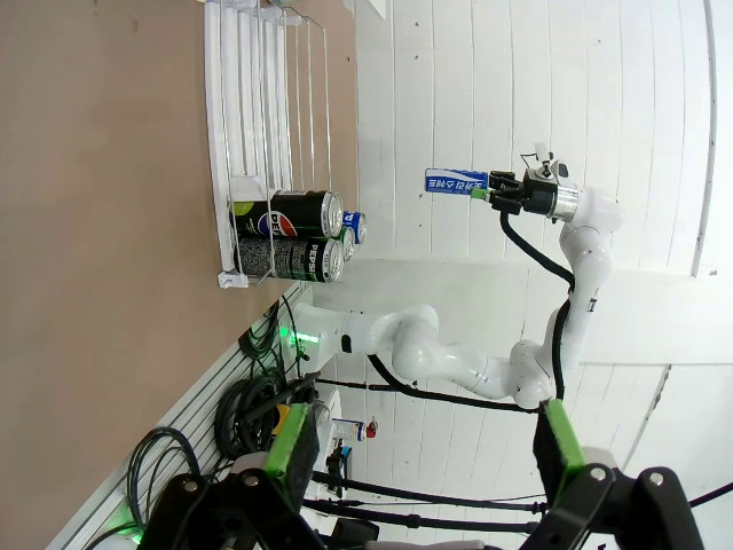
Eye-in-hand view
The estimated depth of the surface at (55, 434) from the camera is 10 in.
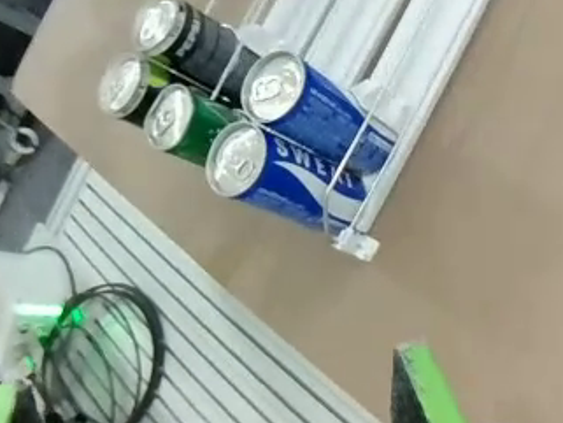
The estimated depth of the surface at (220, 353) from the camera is 30 in.
